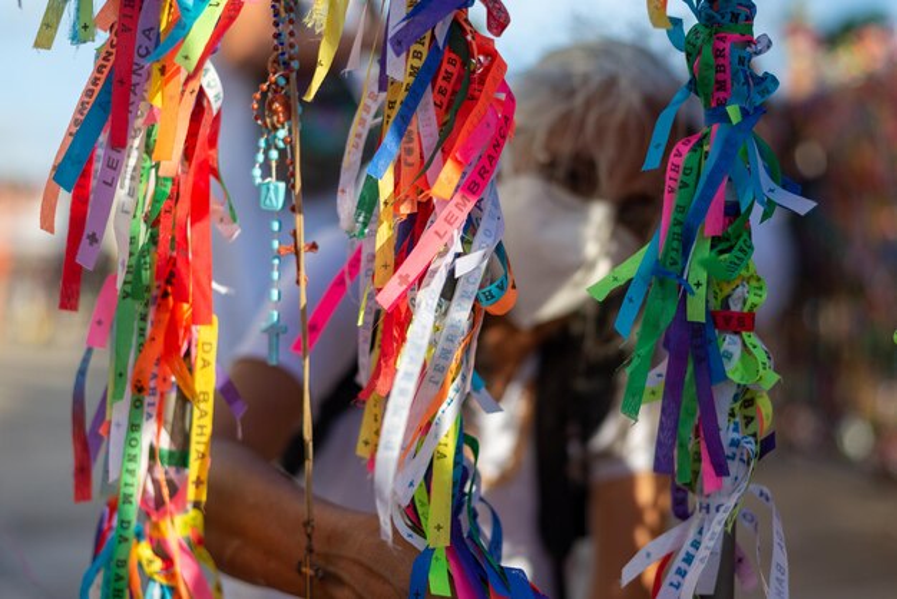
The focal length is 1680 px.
Is the purple ribbon @ (x=672, y=391)'s width bigger than 0.03 meters?
1. No
2. Yes
-> 1
Can you tell how far the purple ribbon @ (x=672, y=391) is from the camera?
1. 1.25 meters
2. 0.71 meters
-> 1
